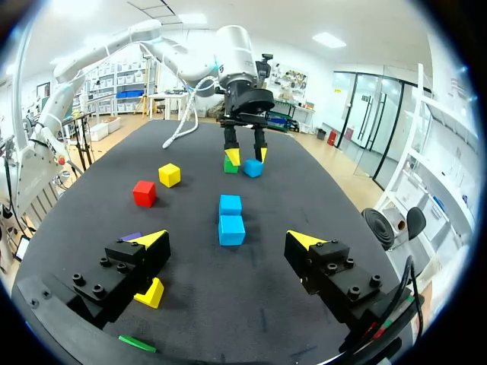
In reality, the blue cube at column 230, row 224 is 3.2 cm wide.
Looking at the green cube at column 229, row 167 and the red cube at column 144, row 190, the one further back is the green cube.
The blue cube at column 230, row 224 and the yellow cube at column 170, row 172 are 14.9 cm apart.
